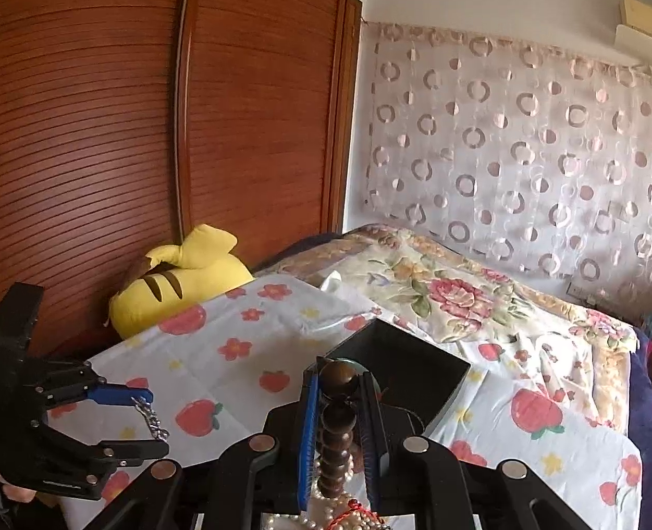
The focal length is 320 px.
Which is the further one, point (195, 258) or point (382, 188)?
point (382, 188)

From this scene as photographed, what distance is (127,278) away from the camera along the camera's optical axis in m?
0.649

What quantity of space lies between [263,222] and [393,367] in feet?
3.040

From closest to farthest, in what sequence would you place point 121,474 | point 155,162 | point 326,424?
point 326,424 → point 121,474 → point 155,162

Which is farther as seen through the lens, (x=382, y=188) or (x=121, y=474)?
(x=382, y=188)

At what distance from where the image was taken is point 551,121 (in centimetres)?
141.3

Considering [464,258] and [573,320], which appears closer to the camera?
[573,320]

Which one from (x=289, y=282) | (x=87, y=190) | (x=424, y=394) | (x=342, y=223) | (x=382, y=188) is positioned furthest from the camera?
(x=342, y=223)

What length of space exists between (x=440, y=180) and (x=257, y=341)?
1.918m

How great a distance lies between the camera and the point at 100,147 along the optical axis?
0.648 meters

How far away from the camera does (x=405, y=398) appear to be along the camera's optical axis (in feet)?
1.093

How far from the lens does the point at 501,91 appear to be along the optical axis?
1546mm

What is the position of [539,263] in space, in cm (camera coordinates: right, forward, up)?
(135.0, 172.3, 4.4)

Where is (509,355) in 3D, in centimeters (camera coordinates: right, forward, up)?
(52.5, 78.4, -24.7)

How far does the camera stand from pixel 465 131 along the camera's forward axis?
178.6 centimetres

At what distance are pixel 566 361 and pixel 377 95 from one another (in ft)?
6.672

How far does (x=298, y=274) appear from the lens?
1.068 meters

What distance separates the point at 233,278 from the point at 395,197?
1.696 meters

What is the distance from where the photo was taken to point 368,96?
210.5cm

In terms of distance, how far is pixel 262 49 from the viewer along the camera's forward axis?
0.891m

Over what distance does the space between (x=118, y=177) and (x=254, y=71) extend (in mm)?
543

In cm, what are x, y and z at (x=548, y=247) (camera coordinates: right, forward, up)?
(137.6, 165.9, 14.8)

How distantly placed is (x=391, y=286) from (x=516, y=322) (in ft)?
1.534
